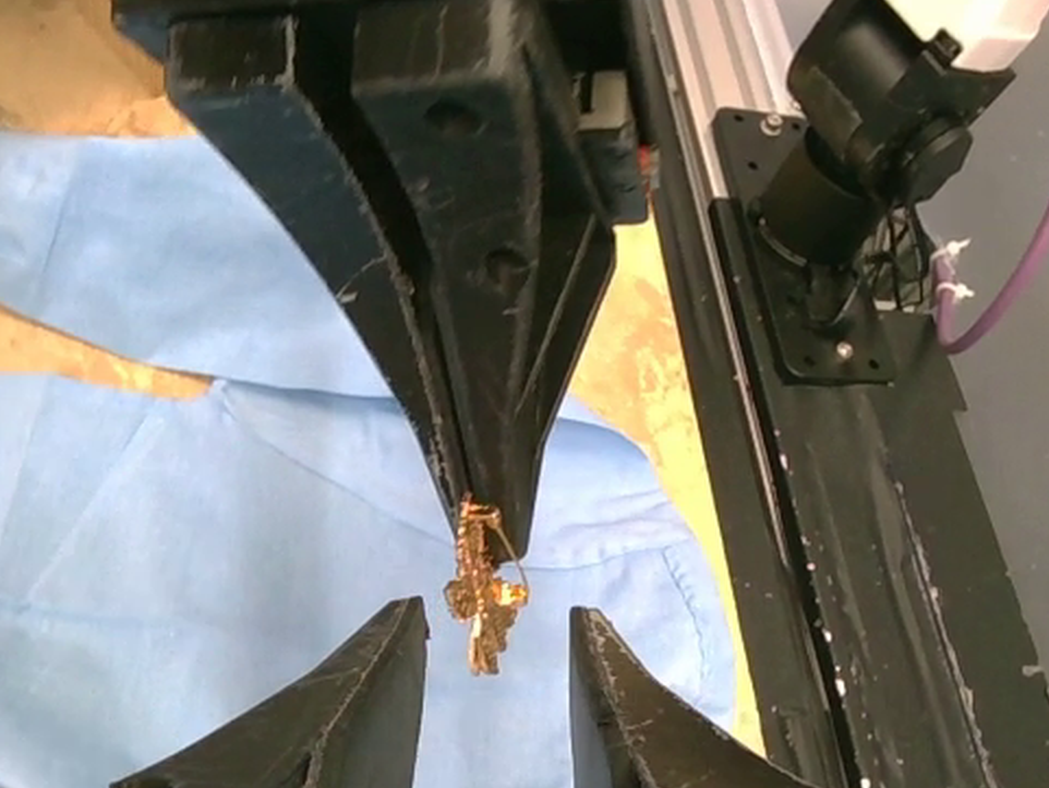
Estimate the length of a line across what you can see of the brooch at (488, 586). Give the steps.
True size ≈ 3.4 cm
Edges: (473, 670), (501, 515)
Size in the image = √((501 − 473)² + (670 − 515)²) = 158 px
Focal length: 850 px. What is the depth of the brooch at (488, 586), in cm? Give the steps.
Depth = focal length × true size / size in the image = 850 × 3.4 / 158 = 18.3 cm
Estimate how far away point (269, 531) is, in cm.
34.1
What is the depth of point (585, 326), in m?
0.203
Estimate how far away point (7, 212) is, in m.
0.346
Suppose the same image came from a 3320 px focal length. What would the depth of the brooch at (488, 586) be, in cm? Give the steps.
Depth = focal length × true size / size in the image = 3320 × 3.4 / 158 = 71.4 cm
